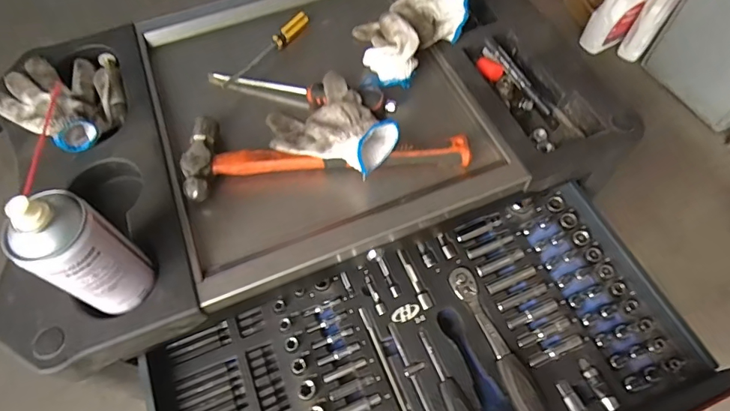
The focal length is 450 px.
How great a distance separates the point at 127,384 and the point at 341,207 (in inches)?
12.09

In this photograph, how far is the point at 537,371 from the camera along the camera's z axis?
1.655ft

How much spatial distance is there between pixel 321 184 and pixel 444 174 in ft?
0.477

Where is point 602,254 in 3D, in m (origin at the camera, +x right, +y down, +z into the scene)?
(0.293, 0.061, 0.559)

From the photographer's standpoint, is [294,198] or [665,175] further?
[665,175]

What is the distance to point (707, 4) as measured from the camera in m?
1.560

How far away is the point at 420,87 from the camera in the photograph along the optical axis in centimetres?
60.4

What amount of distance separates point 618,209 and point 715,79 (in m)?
0.585

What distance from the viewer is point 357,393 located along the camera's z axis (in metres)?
0.502

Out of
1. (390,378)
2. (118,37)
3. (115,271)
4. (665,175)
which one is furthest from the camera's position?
(665,175)

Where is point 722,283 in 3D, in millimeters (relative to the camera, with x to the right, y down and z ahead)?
(1180, 258, 1493)

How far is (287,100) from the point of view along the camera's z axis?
1.937 feet

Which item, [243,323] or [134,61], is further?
[134,61]

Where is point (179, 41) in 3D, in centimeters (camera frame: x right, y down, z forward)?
(-26.6, -23.5, 65.0)

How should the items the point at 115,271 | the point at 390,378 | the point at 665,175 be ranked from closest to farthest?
the point at 115,271 < the point at 390,378 < the point at 665,175

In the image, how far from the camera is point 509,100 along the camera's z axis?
1.914 feet

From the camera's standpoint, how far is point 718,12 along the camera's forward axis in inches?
61.04

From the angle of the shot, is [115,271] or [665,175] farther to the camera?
[665,175]

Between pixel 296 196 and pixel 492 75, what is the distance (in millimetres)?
305

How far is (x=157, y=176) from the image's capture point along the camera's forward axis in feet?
1.697

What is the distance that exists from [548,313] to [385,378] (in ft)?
0.675

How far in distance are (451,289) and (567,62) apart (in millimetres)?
325

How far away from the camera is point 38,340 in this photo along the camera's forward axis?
17.08 inches
